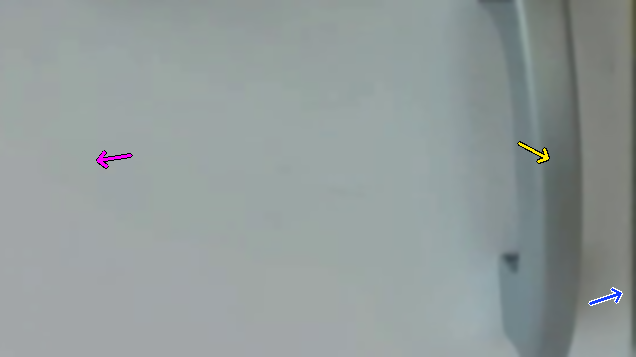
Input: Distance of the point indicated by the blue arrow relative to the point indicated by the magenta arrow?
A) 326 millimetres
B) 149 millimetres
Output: B) 149 millimetres
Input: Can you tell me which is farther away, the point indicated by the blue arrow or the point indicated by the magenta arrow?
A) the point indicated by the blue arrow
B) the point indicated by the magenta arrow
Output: A) the point indicated by the blue arrow
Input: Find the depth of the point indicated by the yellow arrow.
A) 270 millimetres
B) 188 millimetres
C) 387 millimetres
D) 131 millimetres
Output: B) 188 millimetres
